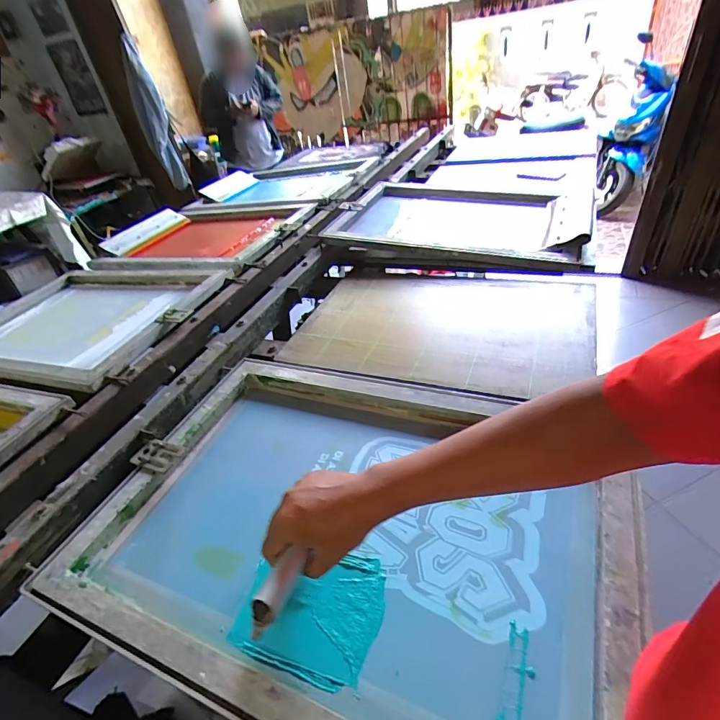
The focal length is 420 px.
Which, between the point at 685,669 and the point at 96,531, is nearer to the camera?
the point at 685,669

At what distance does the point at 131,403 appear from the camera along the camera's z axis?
811mm

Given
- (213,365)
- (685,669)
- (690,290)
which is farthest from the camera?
(690,290)

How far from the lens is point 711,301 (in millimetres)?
2208

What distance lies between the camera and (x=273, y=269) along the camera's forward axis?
1.199 metres

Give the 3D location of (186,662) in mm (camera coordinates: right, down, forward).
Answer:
(-176, 307, 429)

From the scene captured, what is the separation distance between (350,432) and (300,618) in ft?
0.887

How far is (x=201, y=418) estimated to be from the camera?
71.3cm

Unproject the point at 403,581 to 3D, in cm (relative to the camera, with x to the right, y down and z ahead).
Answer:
(5.0, 25.3, 48.4)

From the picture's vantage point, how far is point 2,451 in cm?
66.2

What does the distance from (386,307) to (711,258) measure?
7.232ft

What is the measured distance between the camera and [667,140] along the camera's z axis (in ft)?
6.759

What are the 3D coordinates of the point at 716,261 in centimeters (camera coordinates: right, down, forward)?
(184.3, -51.3, 219.4)

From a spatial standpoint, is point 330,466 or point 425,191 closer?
point 330,466

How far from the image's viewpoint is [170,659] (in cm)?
43.4

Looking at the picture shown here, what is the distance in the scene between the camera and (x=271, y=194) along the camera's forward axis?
5.848 ft

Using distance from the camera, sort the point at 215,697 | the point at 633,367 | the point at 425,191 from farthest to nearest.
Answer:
the point at 425,191
the point at 215,697
the point at 633,367

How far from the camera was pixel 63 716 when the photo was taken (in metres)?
0.420

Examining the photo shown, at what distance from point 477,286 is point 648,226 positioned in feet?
6.730

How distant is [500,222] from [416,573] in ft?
3.930

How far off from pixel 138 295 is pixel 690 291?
2.642 m

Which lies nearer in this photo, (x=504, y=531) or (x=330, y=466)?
(x=504, y=531)

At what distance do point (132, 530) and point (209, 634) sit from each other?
212 mm
